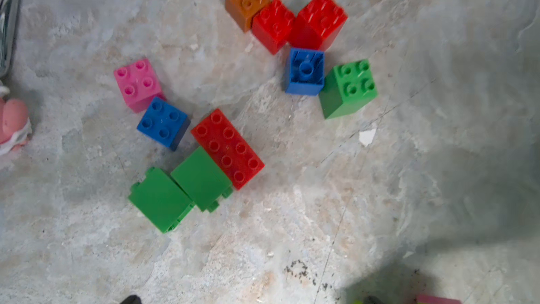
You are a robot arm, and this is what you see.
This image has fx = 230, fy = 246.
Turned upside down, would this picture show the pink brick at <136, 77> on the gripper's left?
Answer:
no
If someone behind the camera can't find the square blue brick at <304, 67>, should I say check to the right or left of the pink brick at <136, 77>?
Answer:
right
